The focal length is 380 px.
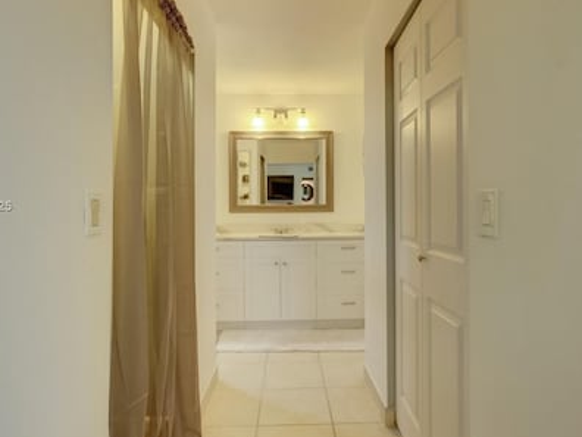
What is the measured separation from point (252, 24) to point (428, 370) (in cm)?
235

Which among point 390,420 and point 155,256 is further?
point 390,420

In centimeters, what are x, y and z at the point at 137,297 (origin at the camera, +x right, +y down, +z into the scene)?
(-46, 24, 116)

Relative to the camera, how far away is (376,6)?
221 centimetres

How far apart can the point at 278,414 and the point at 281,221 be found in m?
2.36

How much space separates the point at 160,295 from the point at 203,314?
2.61 feet

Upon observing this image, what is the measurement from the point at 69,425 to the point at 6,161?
0.62m

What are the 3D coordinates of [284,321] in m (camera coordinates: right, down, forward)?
(-0.06, 1.01, 3.78)

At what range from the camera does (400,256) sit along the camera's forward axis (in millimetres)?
1916

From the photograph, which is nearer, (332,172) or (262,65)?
(262,65)

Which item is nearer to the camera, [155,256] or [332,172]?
[155,256]

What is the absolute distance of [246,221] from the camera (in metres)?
4.28

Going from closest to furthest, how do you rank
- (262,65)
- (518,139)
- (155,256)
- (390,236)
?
(518,139), (155,256), (390,236), (262,65)

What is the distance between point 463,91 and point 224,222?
11.1 ft

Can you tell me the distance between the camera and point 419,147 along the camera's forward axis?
1.59 metres

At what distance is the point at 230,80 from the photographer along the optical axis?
12.4 feet

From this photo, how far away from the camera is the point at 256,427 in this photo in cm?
207

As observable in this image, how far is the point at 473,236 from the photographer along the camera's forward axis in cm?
109

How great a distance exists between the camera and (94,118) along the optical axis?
3.23ft

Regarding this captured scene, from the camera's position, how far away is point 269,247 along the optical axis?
377cm

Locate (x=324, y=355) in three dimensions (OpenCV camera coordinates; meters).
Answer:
(0.27, 1.11, 3.12)

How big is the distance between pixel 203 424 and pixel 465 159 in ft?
6.23

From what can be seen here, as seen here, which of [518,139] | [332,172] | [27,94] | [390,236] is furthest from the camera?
[332,172]
